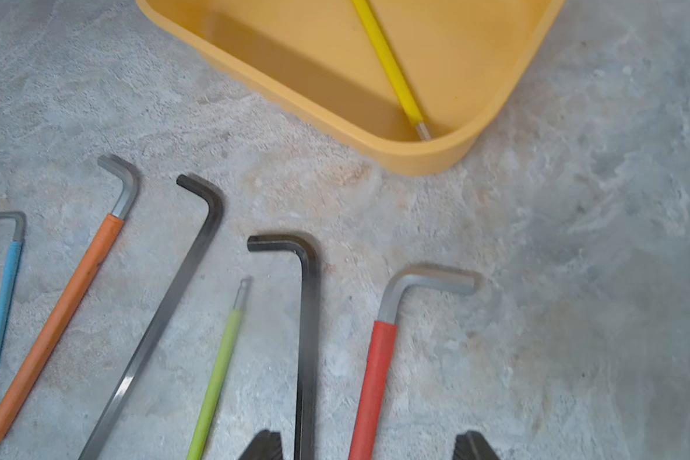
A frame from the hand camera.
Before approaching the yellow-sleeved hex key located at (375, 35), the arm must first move 0.1 inches right and 2.9 inches up.
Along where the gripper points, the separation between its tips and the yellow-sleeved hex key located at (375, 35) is 9.2 inches.
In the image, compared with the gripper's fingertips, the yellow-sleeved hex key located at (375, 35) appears higher.
